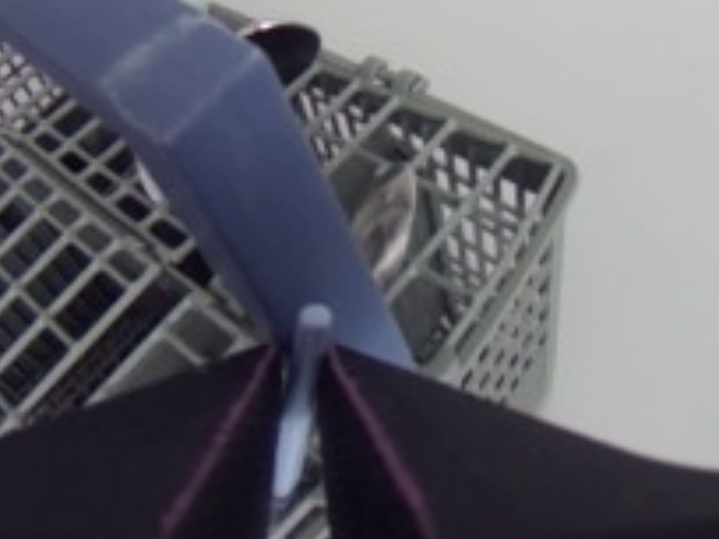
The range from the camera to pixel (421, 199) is 7.6 inches.
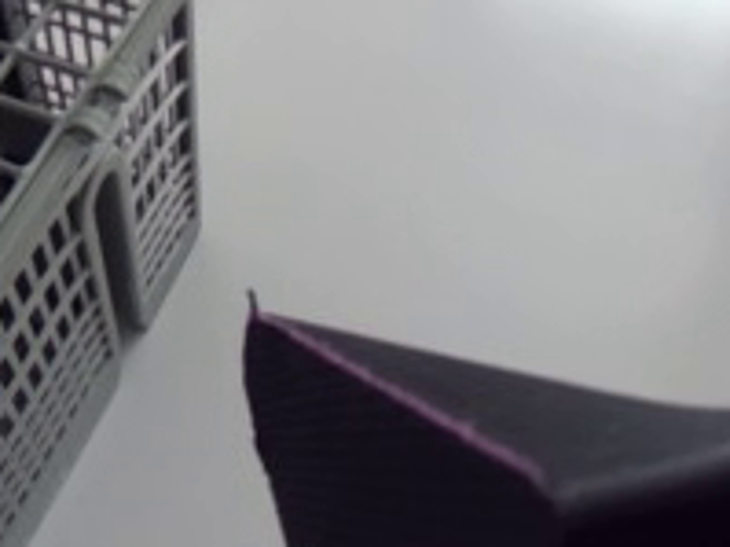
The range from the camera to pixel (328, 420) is 3.4 inches.
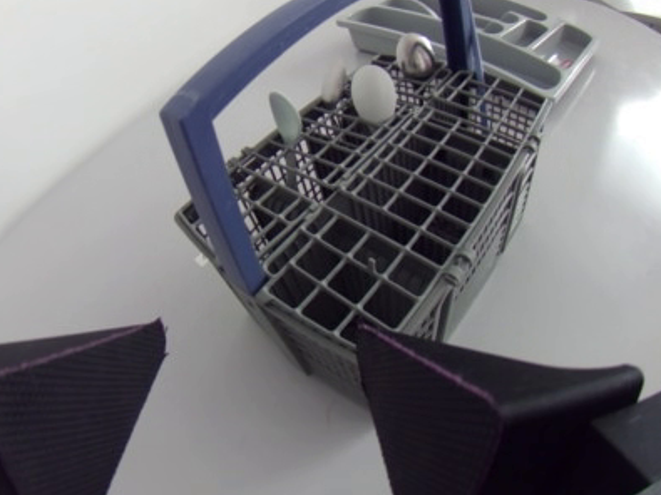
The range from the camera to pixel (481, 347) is 9.8 inches.
